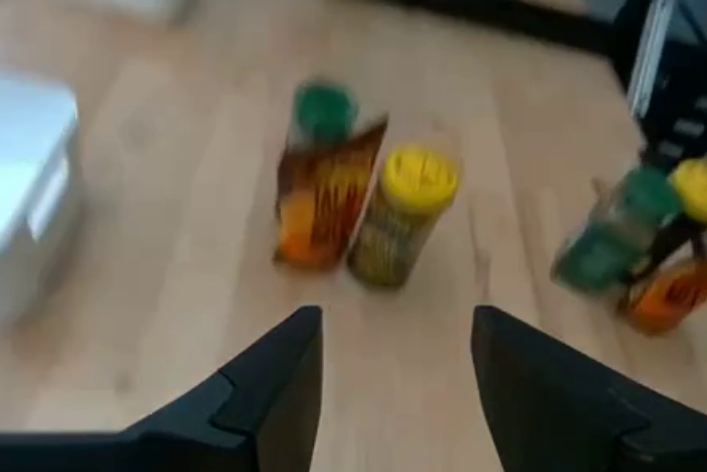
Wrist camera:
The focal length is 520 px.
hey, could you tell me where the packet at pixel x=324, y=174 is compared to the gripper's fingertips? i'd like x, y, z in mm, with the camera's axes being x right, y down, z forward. -25, -63, 207
